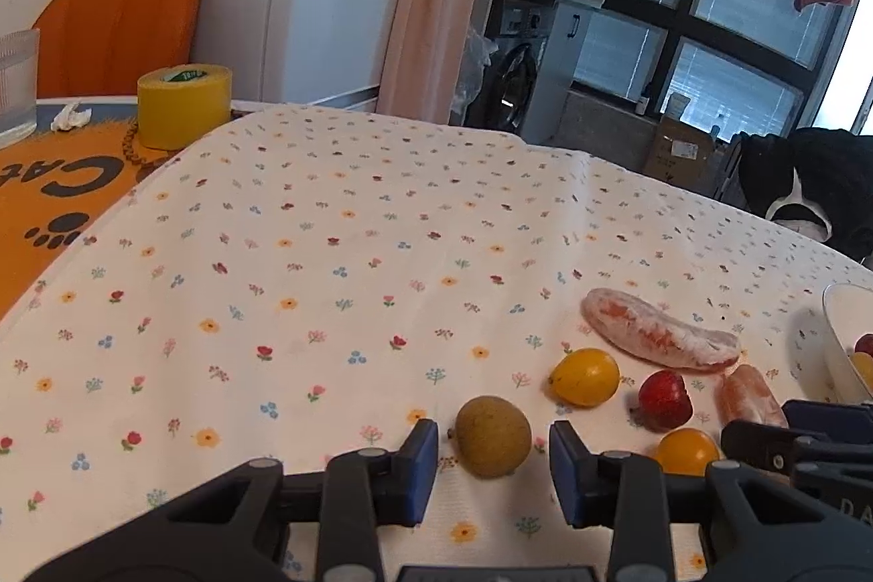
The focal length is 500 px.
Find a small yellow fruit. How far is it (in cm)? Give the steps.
Position in the image: (585, 379)
Edges: (563, 401), (609, 355)
Span in pixels = sqrt((609 - 563)^2 + (401 - 355)^2) = 65 px
Actual span ≈ 2.6 cm
Depth = focal length * actual span / span in pixels = 500 * 2.6 / 65 = 20.0 cm
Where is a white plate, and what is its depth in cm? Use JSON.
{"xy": [856, 312], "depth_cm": 30.0}
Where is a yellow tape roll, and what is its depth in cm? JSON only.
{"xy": [183, 104], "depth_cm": 29.0}
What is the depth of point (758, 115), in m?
2.332
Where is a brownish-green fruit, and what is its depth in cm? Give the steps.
Position in the image: (492, 430)
Edges: (476, 397), (506, 474)
Span in pixels = sqrt((506 - 476)^2 + (474 - 397)^2) = 83 px
Actual span ≈ 2.8 cm
Depth = focal length * actual span / span in pixels = 500 * 2.8 / 83 = 16.9 cm
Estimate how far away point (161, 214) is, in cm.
21.9
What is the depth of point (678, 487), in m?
0.095
